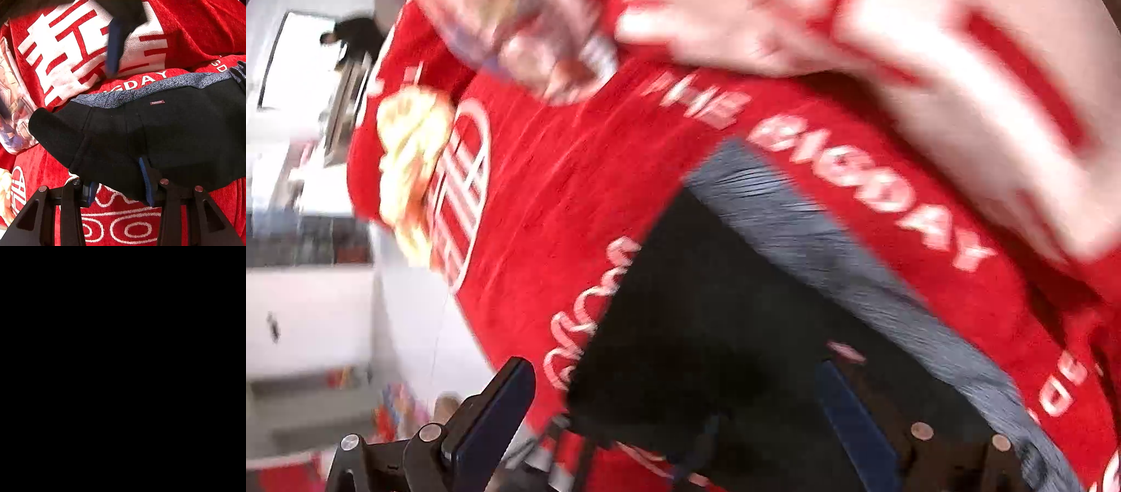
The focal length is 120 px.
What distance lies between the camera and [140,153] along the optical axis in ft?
0.433

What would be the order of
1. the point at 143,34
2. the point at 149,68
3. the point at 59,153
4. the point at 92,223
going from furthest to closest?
the point at 149,68, the point at 143,34, the point at 92,223, the point at 59,153

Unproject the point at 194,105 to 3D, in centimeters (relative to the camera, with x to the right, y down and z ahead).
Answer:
(10.9, -2.8, 15.2)

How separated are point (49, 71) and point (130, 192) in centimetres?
30.8

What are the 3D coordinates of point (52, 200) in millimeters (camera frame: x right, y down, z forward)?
(-49, 54, 57)

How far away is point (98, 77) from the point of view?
26.8 cm

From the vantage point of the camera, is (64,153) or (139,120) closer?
(64,153)

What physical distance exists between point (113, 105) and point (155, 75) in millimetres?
150

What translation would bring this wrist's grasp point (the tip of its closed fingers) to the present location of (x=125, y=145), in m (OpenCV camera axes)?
(0.005, -0.016, 0.005)

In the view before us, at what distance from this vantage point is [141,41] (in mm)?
190

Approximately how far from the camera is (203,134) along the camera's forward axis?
0.126 m

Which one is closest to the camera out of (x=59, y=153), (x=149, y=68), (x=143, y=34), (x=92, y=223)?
(x=59, y=153)

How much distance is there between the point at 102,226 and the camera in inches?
4.89

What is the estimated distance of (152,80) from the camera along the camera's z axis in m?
0.252

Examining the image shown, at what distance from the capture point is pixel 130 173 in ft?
0.297

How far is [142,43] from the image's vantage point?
192 millimetres

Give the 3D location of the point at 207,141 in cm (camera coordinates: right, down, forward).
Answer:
(11.0, 2.2, 12.1)

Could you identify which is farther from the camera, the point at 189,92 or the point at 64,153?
the point at 189,92

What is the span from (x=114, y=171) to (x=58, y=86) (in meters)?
0.261

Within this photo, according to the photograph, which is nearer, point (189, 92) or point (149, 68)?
point (189, 92)

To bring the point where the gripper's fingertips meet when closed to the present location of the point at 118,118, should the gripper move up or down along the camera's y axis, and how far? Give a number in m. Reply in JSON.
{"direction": "up", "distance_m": 0.048}

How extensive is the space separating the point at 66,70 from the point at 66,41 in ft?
0.243

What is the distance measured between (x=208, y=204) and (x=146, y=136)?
0.107 metres

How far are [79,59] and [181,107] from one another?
0.227m

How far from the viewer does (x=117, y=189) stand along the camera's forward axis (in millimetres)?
85

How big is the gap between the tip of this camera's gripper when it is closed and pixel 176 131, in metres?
0.080

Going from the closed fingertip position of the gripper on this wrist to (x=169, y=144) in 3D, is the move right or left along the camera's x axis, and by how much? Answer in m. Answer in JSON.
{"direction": "right", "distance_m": 0.060}
